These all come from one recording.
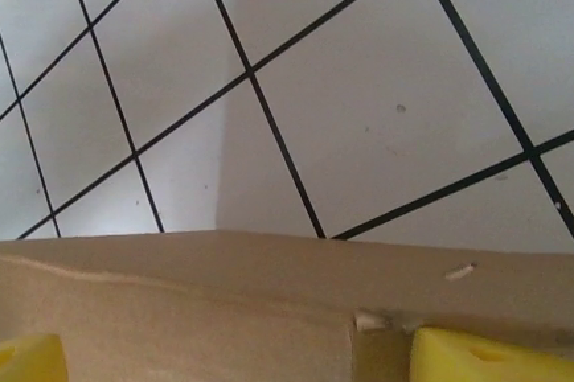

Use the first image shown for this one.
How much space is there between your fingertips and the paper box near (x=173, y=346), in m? About 0.024 m.
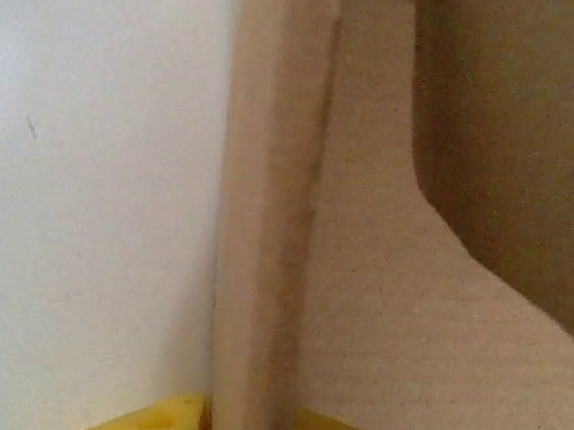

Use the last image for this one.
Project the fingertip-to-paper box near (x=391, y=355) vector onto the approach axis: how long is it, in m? About 0.011 m.
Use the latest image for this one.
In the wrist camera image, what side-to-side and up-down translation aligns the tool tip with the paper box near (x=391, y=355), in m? 0.032 m to the right and 0.005 m up.
